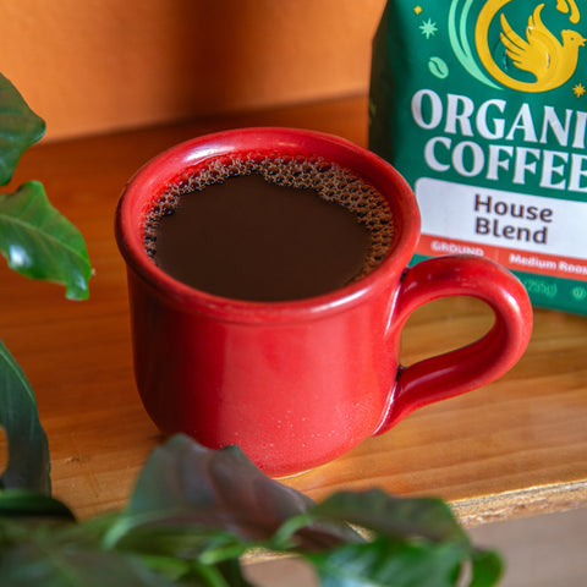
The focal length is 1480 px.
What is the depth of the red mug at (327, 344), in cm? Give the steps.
Endpoints: (128, 303), (531, 303)
Physical size: about 12.3 cm
Size in pixels = 531 - 128 = 403 px
Depth = focal length * physical size / size in pixels = 1480 * 12.3 / 403 = 45.2 cm
